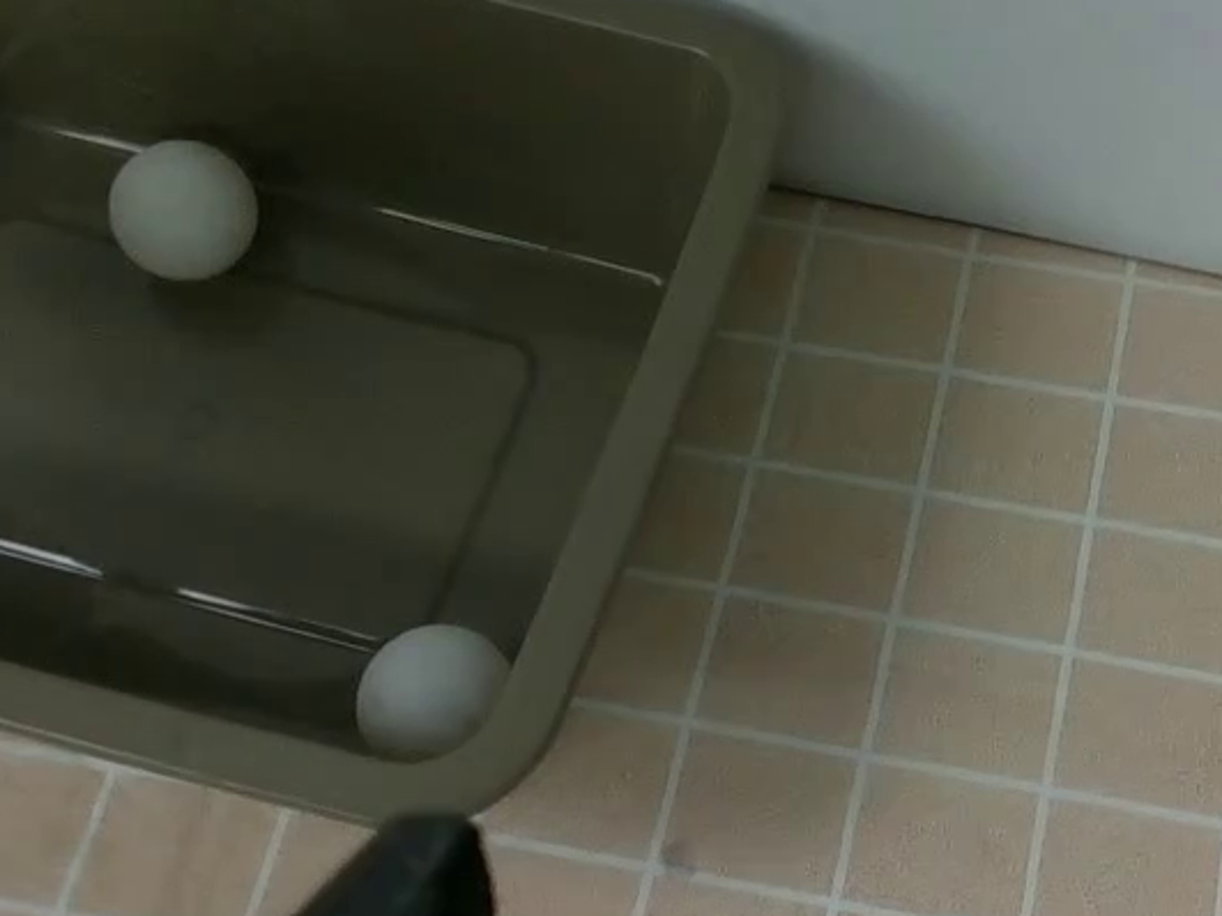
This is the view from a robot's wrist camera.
[request] Test: the ball at (185, 203) width greater than 17 mm?
[reply] Yep.
